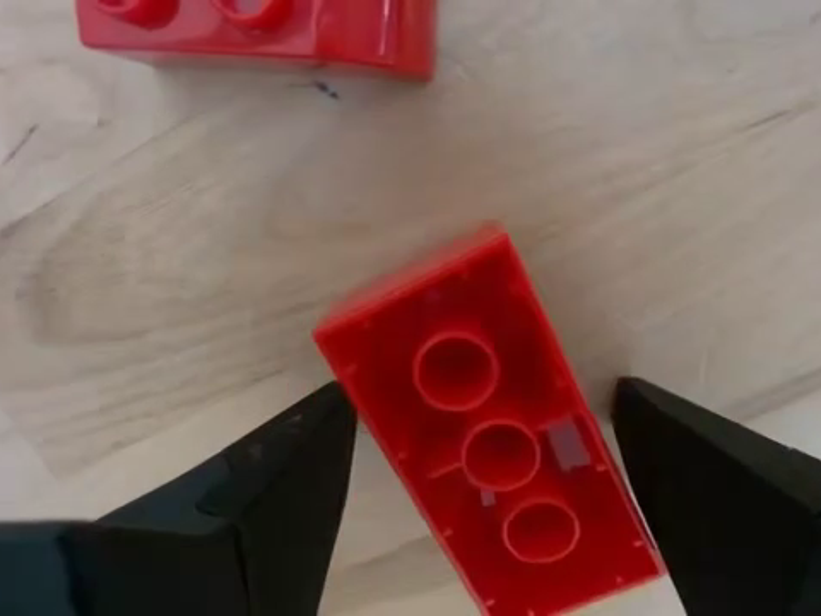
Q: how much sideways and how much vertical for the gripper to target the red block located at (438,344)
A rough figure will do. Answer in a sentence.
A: The planar move that aligns the end effector with the red block located at (438,344) is 1cm left and 2cm up.
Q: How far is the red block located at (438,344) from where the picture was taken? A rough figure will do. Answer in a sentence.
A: The camera depth at the red block located at (438,344) is 9cm.
